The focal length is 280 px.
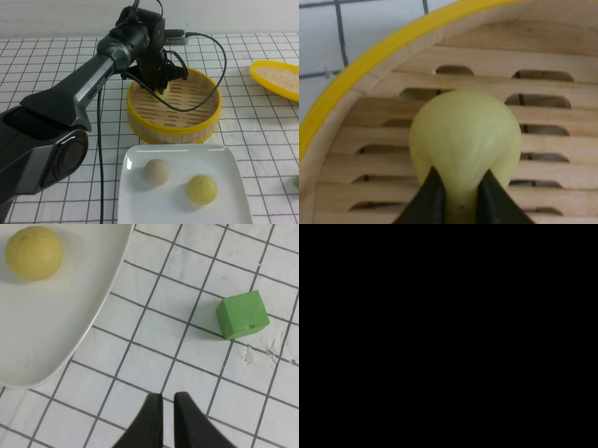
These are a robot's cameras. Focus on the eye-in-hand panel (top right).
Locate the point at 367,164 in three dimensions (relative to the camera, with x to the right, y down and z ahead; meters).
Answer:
(-0.037, 0.024, 0.127)

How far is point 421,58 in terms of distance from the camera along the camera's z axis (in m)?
0.132

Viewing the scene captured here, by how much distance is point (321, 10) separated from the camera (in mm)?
154

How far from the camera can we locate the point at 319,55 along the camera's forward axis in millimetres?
154

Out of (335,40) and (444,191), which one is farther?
(335,40)

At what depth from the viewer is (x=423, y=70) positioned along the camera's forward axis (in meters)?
0.132

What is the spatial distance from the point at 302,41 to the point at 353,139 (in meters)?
0.067

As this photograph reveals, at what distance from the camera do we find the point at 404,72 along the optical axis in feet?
0.431

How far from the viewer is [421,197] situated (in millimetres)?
86

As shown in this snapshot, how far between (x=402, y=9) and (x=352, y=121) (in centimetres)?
7.4

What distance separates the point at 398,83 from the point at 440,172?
0.186ft

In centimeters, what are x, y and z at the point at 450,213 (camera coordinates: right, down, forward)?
(0.1, 3.3, 8.9)

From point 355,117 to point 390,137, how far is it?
18 mm

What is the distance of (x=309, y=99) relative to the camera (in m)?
0.154

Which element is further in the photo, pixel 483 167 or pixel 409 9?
pixel 409 9

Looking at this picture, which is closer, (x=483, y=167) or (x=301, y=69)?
(x=483, y=167)

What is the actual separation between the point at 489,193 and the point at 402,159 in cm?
5.6

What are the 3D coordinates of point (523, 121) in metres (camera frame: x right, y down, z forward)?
(0.037, 0.004, 0.138)

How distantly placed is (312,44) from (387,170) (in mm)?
82

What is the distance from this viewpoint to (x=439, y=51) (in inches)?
5.24

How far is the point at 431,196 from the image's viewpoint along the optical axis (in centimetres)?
8.6
